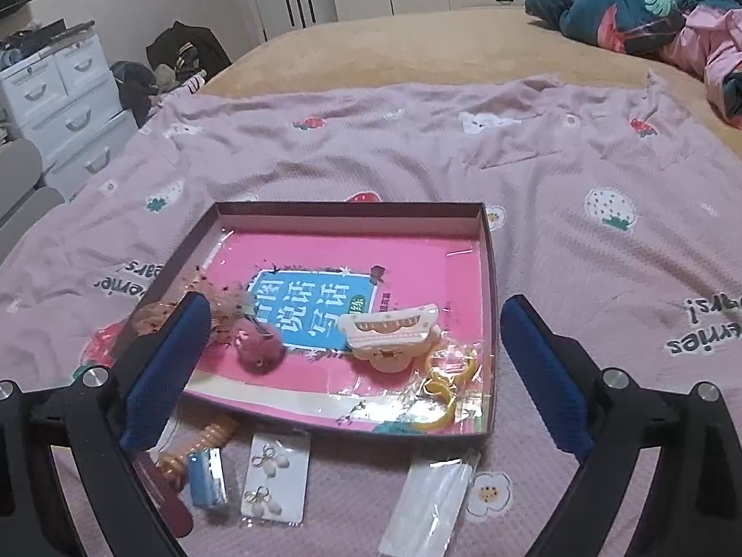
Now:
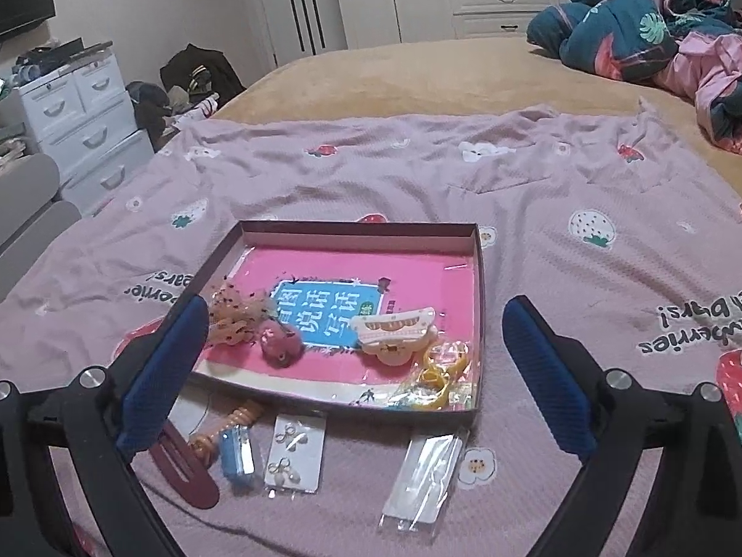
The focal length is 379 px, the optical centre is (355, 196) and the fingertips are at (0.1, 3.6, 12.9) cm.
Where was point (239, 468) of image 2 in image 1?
[210, 497]
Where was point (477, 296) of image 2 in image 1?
[486, 287]
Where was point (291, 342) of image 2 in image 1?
[269, 345]
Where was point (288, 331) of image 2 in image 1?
[265, 333]
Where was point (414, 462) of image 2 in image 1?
[415, 491]
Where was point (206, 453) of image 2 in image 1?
[176, 475]
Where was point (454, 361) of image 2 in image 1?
[461, 368]
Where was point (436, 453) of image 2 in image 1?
[441, 481]
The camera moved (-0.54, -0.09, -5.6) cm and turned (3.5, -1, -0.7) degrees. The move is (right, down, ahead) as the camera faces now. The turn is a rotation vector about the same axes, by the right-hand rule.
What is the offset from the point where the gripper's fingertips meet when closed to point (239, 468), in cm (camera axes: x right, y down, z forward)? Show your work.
In image 1: (210, 497)
Lens distortion: too large to triangulate
Estimated depth ≈ 20.8 cm
Right of the camera ≈ -8.2 cm
Down from the camera ≈ 19.3 cm
From the fingertips = (right, down, depth) − fingertips = (-8.2, 19.3, 20.8) − (0.1, 3.6, 12.9) = (-8.3, 15.7, 7.9) cm
Between the fingers? no
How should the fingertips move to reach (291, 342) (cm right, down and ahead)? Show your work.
In image 1: (269, 345)
Lens distortion: small
Corrected for the turn = (269, 345) rotated by (-3.5, 1, 0.7) degrees = (272, 371)
Shift in y = 371 − 342 = 29 px
Pixels from centre = 371 − 196 = 175 px
Depth = (focal length × move down − pixels from centre × move ahead) ÷ shift = (379 × (-0.09) − 175 × (-5.6)) ÷ 29 = (-34.11 − (-980)) ÷ 29 = 945.89 ÷ 29 = 32.6 cm
Right of the camera ≈ -5.8 cm
Down from the camera ≈ 13.4 cm
From the fingertips = (right, down, depth) − fingertips = (-5.8, 13.4, 32.6) − (0.1, 3.6, 12.9) = (-5.9, 9.8, 19.7) cm
Between the fingers? no
